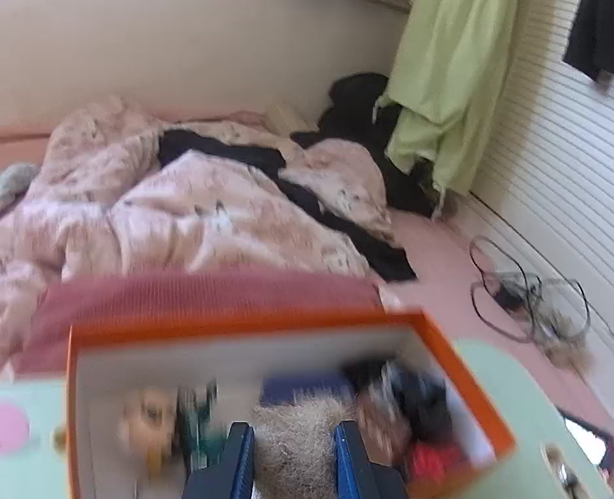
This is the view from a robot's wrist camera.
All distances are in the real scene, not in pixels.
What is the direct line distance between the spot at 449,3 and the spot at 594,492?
Around 0.879 metres
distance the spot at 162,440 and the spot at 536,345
Around 0.773 metres
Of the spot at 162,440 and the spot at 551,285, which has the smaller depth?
The spot at 162,440
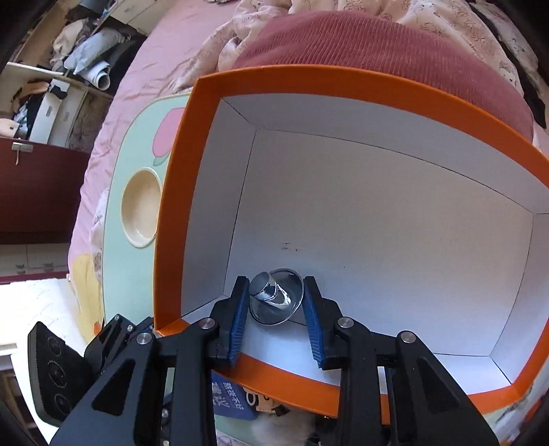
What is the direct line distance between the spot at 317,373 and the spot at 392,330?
Around 0.052 metres
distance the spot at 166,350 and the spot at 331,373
Around 0.092 metres
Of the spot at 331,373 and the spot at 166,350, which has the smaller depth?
The spot at 166,350
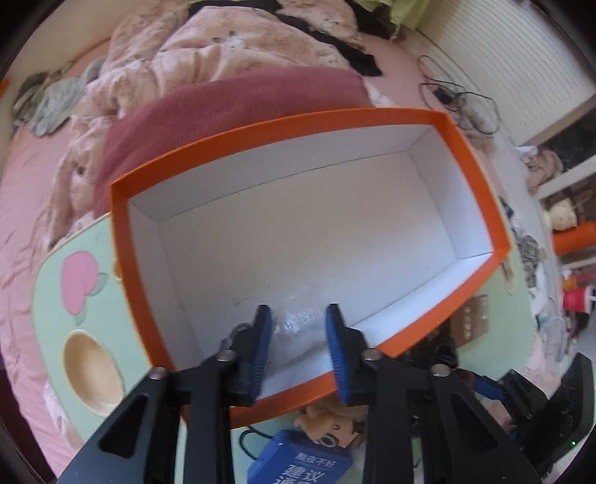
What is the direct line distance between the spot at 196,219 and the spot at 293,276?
Around 0.083 metres
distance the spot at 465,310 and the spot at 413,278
Around 0.075 metres
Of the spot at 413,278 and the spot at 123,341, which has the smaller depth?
The spot at 123,341
